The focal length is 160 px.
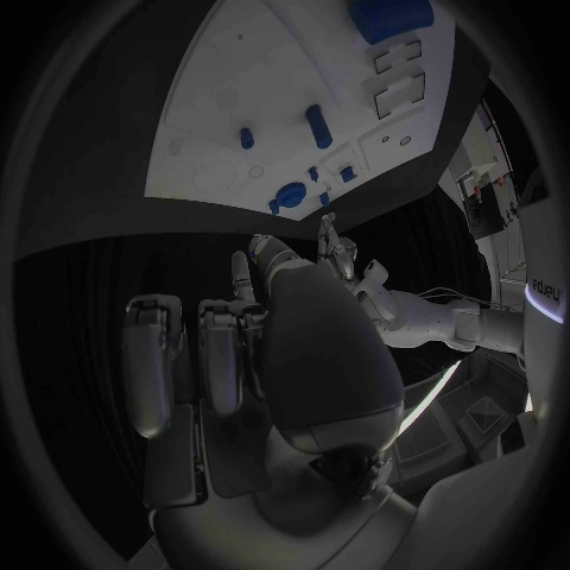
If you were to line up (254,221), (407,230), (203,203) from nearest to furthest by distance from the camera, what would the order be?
1. (203,203)
2. (254,221)
3. (407,230)

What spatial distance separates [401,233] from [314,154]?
1.055 meters

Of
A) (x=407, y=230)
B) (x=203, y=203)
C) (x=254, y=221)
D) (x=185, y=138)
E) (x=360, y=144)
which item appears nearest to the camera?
(x=185, y=138)

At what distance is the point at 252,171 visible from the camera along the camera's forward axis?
0.702ft

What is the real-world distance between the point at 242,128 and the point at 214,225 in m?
0.233

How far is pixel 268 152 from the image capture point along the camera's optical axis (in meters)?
0.171

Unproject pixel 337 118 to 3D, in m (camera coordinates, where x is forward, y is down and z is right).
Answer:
(0.147, -0.163, 0.069)

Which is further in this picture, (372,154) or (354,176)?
(354,176)

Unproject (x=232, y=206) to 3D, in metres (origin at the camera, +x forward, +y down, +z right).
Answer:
(0.284, -0.122, -0.094)

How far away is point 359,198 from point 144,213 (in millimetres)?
530

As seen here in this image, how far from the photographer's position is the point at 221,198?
0.250 metres

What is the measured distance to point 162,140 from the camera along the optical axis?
0.110 meters

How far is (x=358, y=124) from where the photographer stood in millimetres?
163

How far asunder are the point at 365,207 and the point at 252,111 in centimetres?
52.4

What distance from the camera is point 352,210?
0.516 m

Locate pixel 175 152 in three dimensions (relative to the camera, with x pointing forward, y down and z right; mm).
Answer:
(131, -119, -119)

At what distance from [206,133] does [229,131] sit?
24 mm

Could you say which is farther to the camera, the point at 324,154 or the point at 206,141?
the point at 324,154

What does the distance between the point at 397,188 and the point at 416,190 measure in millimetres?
144

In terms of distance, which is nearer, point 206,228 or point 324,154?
point 324,154

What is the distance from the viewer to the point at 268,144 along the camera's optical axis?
0.521ft

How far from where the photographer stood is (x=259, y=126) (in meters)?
0.132

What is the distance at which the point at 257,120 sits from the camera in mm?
124
